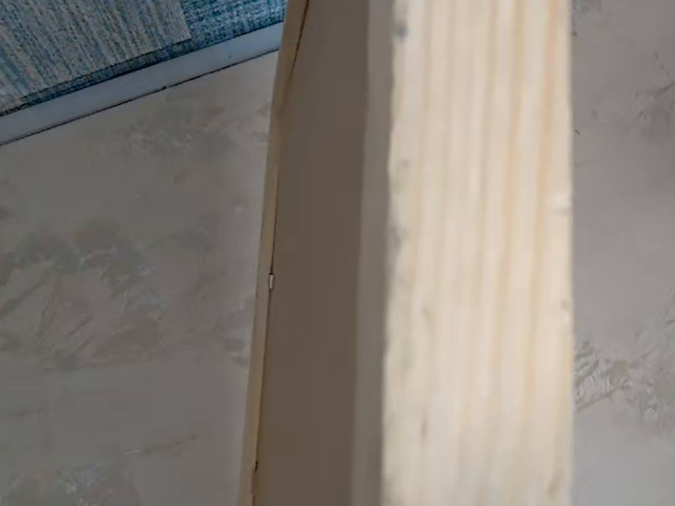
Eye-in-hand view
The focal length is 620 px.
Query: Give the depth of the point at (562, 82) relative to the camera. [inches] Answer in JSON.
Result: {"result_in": 2.4}
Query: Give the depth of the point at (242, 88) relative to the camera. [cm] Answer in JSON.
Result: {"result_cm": 50.6}
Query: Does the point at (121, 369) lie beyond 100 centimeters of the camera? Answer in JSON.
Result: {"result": false}
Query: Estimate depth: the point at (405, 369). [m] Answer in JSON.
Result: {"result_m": 0.056}
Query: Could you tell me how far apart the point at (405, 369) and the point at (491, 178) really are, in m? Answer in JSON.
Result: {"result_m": 0.019}
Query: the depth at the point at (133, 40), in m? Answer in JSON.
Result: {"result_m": 0.513}
